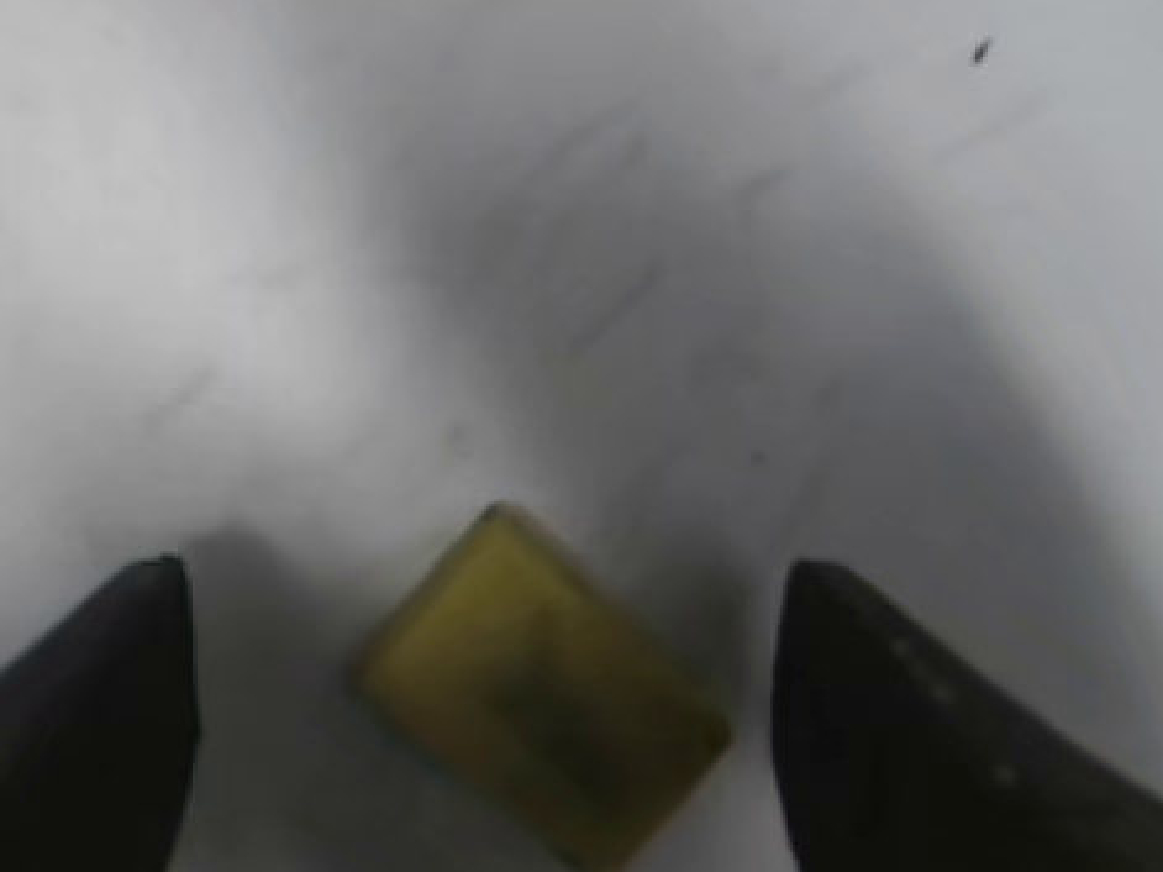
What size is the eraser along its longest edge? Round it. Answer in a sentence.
I make the eraser about 3 centimetres.

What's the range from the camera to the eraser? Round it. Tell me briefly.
Somewhere near 12 centimetres.

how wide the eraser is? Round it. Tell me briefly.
Approximately 2 centimetres.

